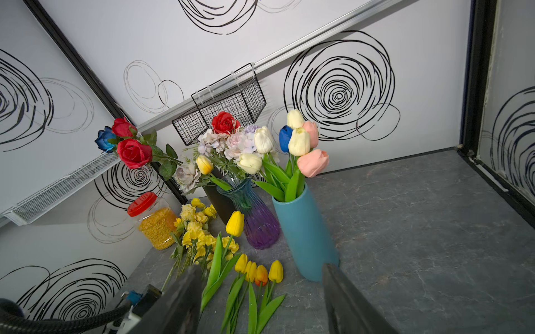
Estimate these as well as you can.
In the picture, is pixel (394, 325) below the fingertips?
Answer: yes
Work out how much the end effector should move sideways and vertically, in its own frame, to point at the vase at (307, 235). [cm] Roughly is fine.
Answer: right: 8, down: 18
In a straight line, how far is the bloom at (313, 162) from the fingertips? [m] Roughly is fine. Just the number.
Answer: 0.20
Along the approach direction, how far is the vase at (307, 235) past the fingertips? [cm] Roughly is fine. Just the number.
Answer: 20
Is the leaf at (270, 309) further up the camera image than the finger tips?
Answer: no
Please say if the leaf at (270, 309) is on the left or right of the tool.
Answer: right
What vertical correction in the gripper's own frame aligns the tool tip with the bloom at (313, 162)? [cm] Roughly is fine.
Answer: down: 3
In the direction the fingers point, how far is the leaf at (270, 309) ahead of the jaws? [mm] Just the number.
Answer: 171
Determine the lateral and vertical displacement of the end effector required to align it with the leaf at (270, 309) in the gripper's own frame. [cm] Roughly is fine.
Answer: right: 2, down: 35
